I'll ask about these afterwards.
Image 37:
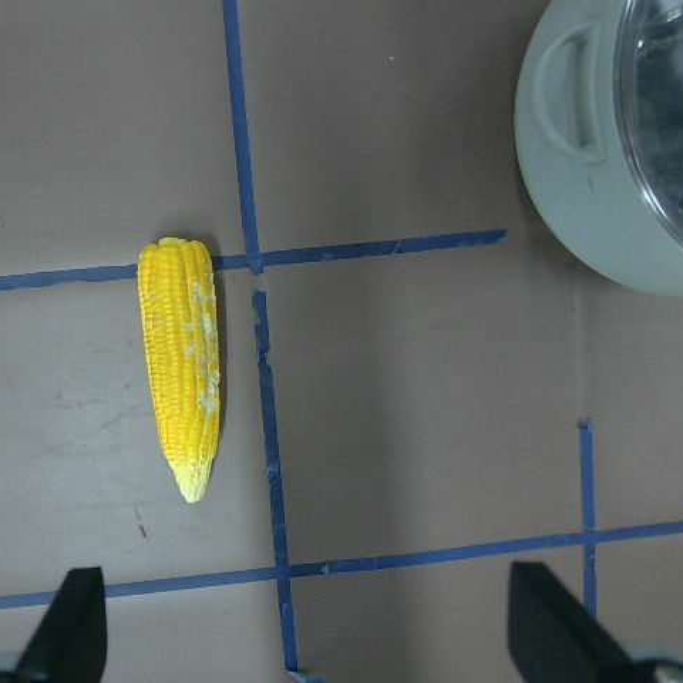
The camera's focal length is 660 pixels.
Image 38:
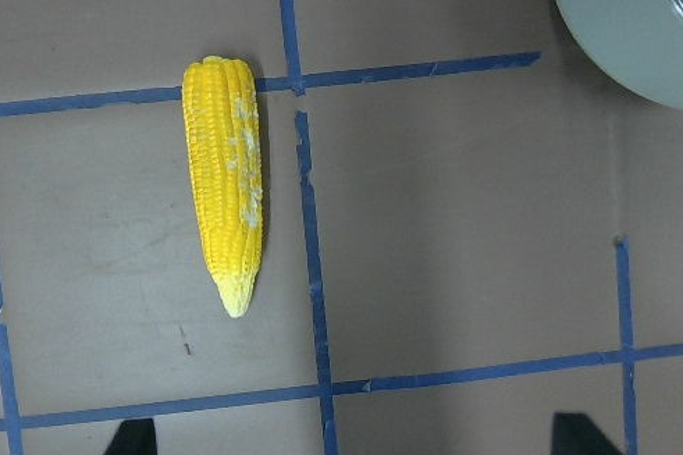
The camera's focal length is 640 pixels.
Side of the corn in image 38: left.
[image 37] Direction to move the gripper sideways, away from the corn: right.
